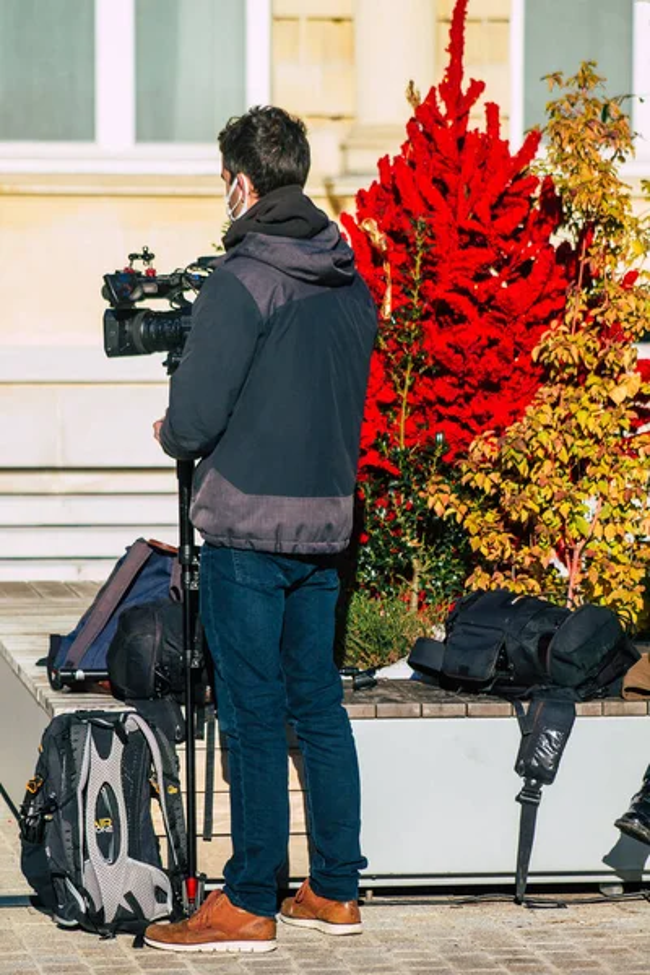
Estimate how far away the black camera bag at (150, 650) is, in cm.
890.4
